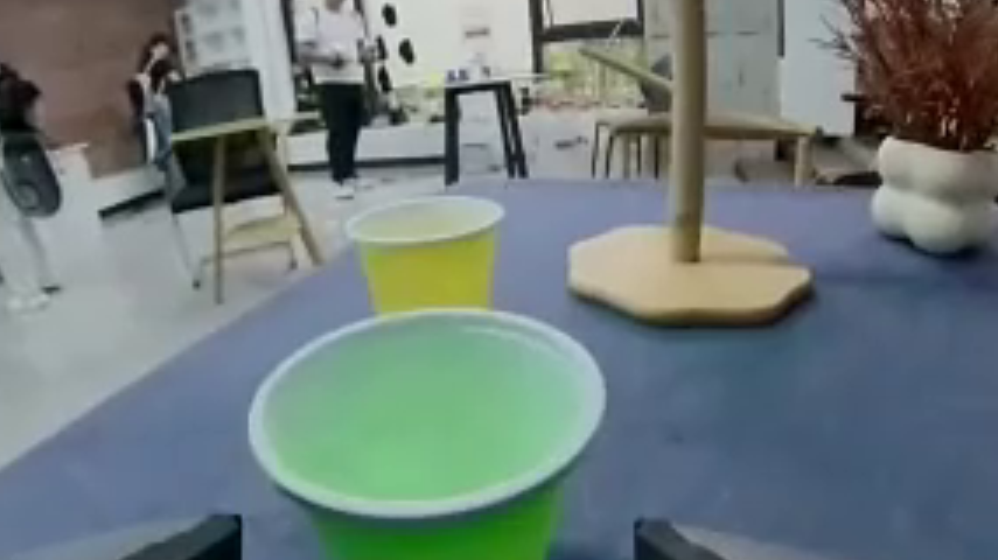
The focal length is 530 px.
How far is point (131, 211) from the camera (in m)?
4.633
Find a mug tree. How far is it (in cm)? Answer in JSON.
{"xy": [684, 12], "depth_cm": 27.1}
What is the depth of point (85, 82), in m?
4.160
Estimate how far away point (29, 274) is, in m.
2.472
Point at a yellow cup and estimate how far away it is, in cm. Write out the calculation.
Location: (428, 250)
Opposite edges: (360, 257), (496, 247)
Size in pixels = sqrt((496 - 360)^2 + (257 - 247)^2) = 136 px
Actual size ≈ 5.9 cm
Depth = focal length * actual size / size in pixels = 530 * 5.9 / 136 = 23.0 cm
